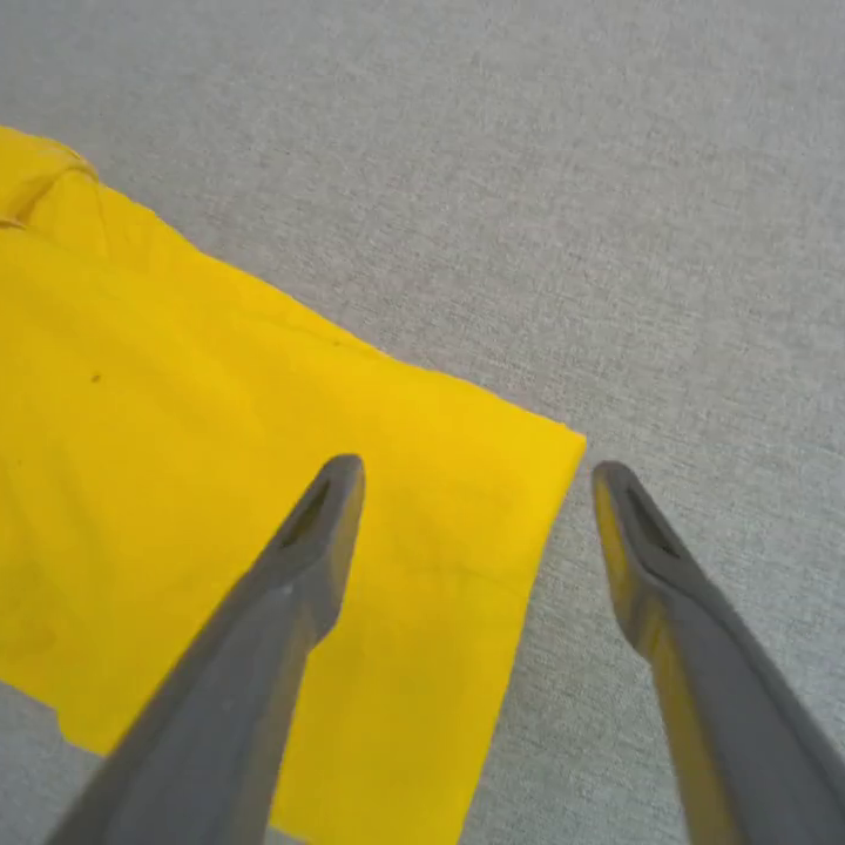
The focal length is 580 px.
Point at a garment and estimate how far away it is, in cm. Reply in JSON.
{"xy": [40, 444], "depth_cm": 15.4}
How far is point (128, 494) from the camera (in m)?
0.152
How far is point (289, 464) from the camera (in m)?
0.157
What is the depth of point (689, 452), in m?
0.176
